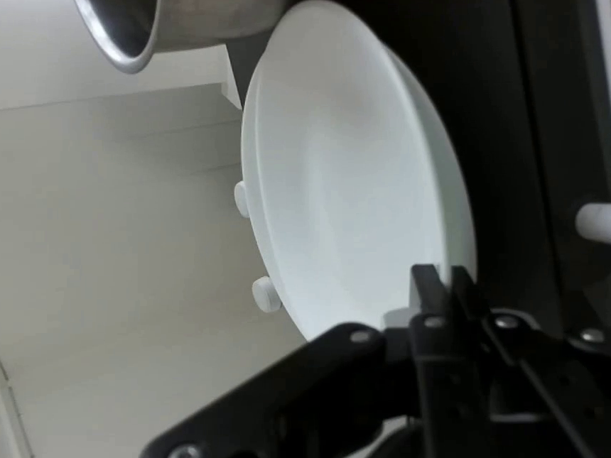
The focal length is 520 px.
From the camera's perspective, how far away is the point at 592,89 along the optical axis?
6.36 inches

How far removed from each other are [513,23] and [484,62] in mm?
16

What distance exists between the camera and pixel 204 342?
101.4 cm

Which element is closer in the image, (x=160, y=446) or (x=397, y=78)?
(x=160, y=446)

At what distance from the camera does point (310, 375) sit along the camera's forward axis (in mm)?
105

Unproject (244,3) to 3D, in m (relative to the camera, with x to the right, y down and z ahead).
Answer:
(-0.022, -0.081, 0.191)

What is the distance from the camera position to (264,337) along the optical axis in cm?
104.3

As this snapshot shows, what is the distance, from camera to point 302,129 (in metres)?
0.246

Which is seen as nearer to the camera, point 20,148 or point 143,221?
point 20,148

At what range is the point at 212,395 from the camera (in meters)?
0.927

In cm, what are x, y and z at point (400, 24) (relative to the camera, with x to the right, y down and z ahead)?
(3.8, -8.1, 20.6)

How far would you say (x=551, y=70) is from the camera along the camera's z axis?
0.526 ft

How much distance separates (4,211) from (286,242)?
605mm

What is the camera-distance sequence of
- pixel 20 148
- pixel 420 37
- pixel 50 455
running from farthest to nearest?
pixel 50 455, pixel 20 148, pixel 420 37

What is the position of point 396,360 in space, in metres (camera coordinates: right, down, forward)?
(0.021, 0.031, 0.120)

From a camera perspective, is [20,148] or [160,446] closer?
[160,446]

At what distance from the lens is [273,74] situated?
0.236 metres

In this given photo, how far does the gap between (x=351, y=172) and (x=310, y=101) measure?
0.036m

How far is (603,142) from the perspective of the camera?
6.47 inches

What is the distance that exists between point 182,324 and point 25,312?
28.3cm

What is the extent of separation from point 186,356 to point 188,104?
46.4 cm

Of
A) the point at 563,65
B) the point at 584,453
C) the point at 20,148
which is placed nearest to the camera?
the point at 584,453

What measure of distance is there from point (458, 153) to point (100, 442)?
2.728ft
